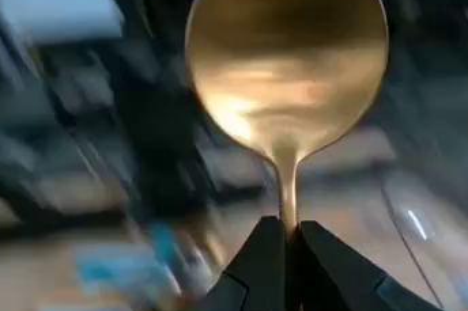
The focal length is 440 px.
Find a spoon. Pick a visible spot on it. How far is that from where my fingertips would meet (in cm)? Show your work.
Where the fingertips would meet: pixel (301, 235), depth ≈ 10.9 cm
Spoon: pixel (287, 41), depth ≈ 11.4 cm
Ahead = object depth - fingertip depth = 11.4 - 10.9 = 0.5 cm
Right of the fingertips ≈ -0.3 cm
Down from the fingertips ≈ -4.9 cm
Distance = sqrt(ahead^2 + right^2 + down^2) = sqrt(0.5^2 + (-0.3)^2 + (-4.9)^2) = 4.9 cm
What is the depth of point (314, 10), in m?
0.113
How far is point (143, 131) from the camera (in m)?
0.554
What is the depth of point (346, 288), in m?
0.071
